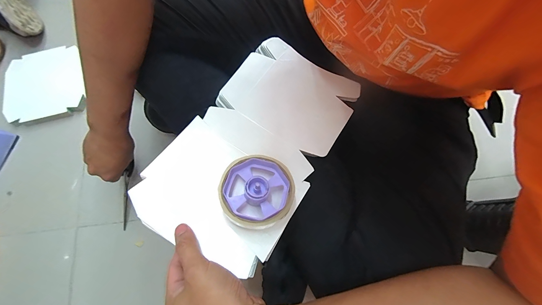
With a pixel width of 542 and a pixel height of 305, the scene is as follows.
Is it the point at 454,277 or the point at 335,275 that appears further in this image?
the point at 335,275

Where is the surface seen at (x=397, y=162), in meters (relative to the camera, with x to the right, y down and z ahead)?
(0.213, 0.017, 0.417)

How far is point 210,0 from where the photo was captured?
0.369 meters

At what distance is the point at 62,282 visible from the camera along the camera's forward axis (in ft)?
1.588

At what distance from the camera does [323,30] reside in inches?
12.47

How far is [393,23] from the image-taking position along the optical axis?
9.83 inches

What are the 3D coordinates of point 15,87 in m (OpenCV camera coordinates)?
(-0.587, -0.150, 0.568)

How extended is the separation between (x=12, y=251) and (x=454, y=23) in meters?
0.773

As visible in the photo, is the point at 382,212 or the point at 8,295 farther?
the point at 8,295

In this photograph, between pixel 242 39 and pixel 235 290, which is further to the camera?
pixel 242 39

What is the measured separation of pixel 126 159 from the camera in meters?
0.426

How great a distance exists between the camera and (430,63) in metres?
0.234

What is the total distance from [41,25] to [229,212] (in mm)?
788

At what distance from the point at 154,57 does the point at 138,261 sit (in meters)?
0.382

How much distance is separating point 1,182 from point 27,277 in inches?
8.40

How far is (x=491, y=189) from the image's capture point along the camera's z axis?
0.496m

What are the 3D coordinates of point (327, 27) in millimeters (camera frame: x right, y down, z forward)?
(71, -157, 310)

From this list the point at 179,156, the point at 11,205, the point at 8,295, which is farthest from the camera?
the point at 11,205

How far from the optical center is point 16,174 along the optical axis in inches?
21.12

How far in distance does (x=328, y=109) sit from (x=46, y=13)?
2.601ft

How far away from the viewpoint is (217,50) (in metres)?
0.379

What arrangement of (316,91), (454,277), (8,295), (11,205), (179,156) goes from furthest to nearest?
(11,205) → (8,295) → (316,91) → (179,156) → (454,277)

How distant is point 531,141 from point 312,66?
0.917 feet
